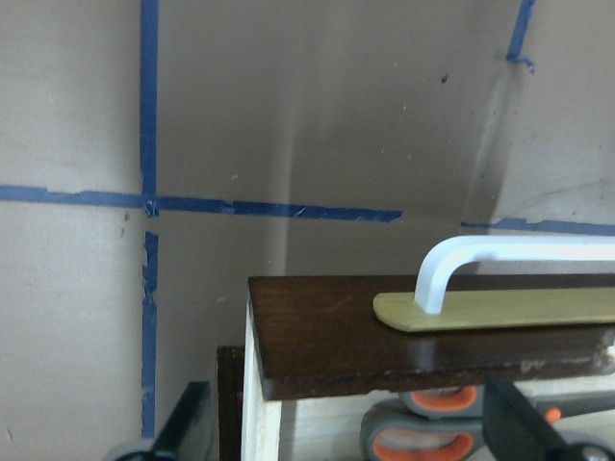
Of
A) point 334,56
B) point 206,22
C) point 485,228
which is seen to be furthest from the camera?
point 485,228

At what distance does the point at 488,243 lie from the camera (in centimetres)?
23.3

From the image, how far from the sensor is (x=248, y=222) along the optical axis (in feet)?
1.057

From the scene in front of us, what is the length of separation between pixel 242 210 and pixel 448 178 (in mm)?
158

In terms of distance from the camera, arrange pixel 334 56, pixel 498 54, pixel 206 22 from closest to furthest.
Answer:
pixel 206 22, pixel 334 56, pixel 498 54

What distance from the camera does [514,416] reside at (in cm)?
12.2

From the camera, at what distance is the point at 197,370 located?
358 mm

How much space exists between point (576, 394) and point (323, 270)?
185 mm

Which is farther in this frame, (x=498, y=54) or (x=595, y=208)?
(x=595, y=208)

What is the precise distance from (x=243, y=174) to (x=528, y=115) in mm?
218

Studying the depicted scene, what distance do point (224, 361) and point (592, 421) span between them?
0.254m

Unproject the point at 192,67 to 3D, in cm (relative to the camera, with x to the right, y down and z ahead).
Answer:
(-7.1, -10.1, 27.9)

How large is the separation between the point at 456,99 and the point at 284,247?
0.540 ft

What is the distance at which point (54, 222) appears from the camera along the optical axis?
296 millimetres

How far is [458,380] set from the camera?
0.611 feet

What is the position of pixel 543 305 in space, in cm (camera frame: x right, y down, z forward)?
(11.9, 3.8, 22.4)

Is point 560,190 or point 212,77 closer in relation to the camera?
point 212,77

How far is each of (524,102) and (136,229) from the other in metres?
0.295

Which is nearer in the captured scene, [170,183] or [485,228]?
[170,183]

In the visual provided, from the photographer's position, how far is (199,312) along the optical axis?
0.340m

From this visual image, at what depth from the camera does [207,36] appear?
10.79 inches

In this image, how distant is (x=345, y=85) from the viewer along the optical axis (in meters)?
0.301

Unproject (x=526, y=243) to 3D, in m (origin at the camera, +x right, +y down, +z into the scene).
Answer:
(0.117, 0.007, 0.238)
